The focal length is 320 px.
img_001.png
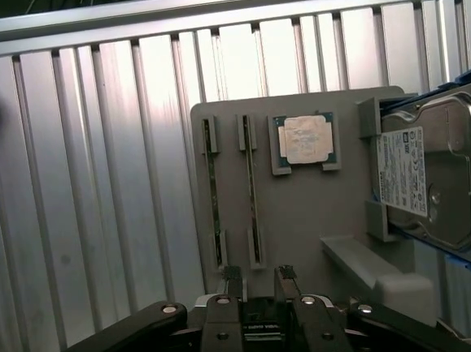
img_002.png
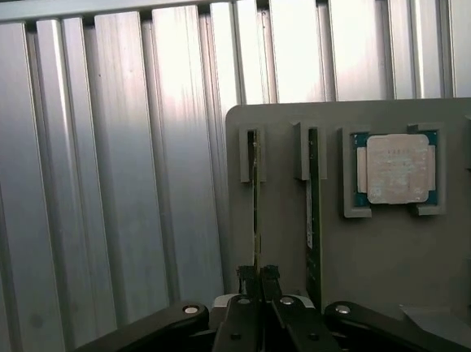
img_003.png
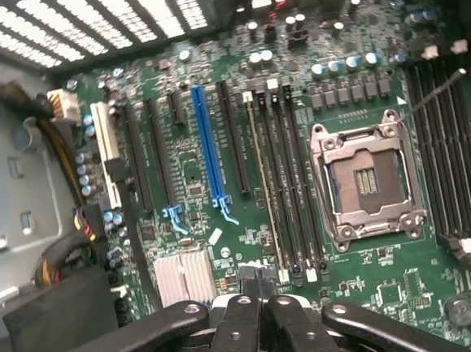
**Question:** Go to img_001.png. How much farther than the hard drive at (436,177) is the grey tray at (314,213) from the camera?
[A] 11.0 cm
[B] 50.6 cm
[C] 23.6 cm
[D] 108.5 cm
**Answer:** [A]

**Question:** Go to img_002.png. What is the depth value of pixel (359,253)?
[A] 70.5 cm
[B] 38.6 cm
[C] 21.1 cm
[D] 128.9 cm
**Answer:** [C]

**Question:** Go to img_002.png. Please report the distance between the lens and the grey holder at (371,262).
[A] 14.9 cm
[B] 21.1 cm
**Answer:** [B]

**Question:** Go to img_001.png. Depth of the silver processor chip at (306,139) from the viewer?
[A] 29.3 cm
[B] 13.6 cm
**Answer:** [A]

